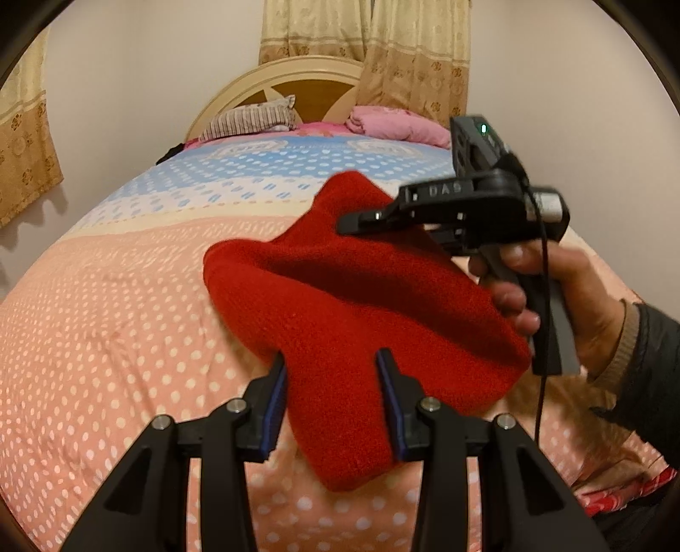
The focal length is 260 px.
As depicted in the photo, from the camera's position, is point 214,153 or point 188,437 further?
point 214,153

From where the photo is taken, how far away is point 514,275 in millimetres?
151

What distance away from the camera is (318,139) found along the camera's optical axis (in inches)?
40.29

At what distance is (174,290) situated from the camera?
10.30 inches

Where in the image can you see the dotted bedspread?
(106,339)

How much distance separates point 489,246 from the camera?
6.29 inches

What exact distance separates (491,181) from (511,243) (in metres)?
0.048

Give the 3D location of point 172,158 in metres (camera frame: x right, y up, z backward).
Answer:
(-0.752, 0.619, -0.939)

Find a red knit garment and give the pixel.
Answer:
[340, 297]

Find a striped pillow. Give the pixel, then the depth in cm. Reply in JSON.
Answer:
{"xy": [250, 119], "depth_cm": 123.9}

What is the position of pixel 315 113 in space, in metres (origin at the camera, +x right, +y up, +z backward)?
(-0.116, 1.187, -1.458)

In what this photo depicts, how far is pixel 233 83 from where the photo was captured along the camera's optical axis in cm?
125.2

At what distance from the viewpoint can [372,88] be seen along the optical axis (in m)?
1.318

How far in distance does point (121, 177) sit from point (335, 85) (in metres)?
1.683

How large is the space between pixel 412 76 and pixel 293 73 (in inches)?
31.12

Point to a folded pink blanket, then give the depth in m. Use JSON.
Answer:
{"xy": [395, 123], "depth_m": 1.136}

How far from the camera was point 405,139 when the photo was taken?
116.3 cm

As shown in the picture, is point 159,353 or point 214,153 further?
point 214,153

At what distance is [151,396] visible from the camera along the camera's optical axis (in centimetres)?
16.5

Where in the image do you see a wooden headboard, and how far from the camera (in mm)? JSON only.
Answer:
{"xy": [297, 81], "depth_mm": 1294}

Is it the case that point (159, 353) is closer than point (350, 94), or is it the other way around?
point (159, 353)

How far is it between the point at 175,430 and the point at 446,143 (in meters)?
1.577
